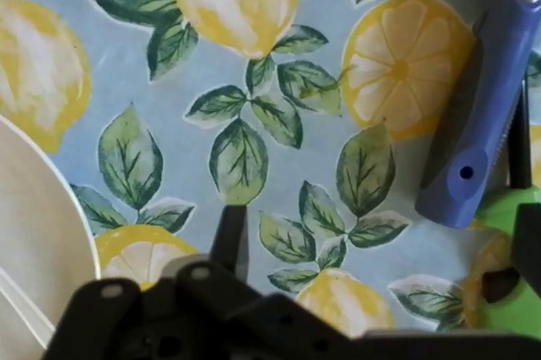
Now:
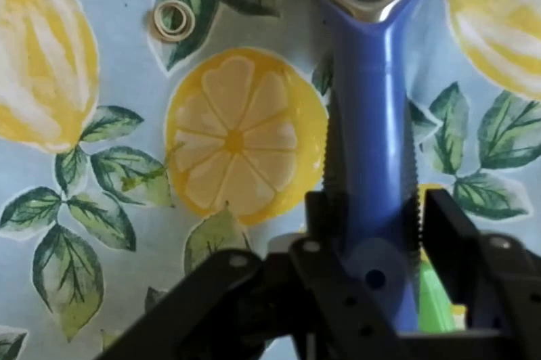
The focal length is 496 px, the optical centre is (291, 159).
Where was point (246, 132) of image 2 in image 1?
[409, 64]
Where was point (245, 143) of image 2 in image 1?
[407, 72]
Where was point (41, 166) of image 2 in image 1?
[235, 67]
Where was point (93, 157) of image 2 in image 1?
[279, 66]
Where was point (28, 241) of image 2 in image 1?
[211, 130]
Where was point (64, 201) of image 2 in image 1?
[248, 100]
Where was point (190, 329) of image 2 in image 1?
on the gripper
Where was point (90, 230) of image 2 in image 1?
[266, 127]
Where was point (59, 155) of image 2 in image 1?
[252, 61]
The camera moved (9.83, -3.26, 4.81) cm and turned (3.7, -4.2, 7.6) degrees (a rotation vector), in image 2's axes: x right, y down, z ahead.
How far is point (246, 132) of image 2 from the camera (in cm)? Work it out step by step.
In image 1: (409, 64)
Lens distortion: small
Corrected for the turn = (409, 64) rotated by (-3.7, 4.2, -7.6) degrees = (435, 78)
Shift in x = 435 - 246 = 189 px
Pixels from centre = 435 - 291 = 144 px
Depth = (focal length × move right - pixels from centre × move ahead) / shift = (496 × 9.83 - 144 × 4.81) / 189 = (4875.68 - 692.64) / 189 = 4183.04 / 189 = 22.1 cm
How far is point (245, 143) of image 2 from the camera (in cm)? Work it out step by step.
In image 1: (407, 72)
Lens distortion: small
Corrected for the turn = (407, 72) rotated by (-3.7, 4.2, -7.6) degrees = (434, 86)
Shift in x = 434 - 245 = 189 px
Pixels from centre = 434 - 291 = 143 px
Depth = (focal length × move right - pixels from centre × move ahead) / shift = (496 × 9.83 - 143 × 4.81) / 189 = (4875.68 - 687.83) / 189 = 4187.85 / 189 = 22.2 cm
